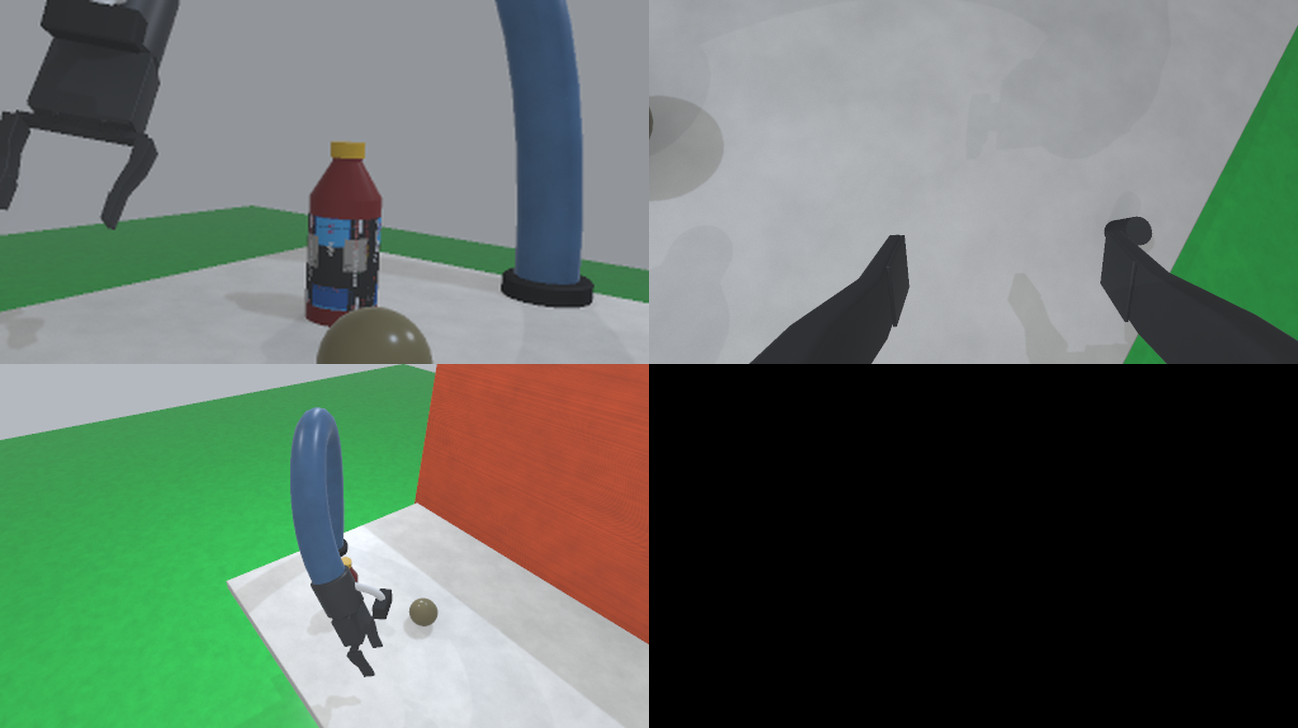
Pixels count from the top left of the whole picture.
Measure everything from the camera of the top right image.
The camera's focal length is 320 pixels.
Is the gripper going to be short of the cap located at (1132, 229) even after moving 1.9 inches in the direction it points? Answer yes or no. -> yes
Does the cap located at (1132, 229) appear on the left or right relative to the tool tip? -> right
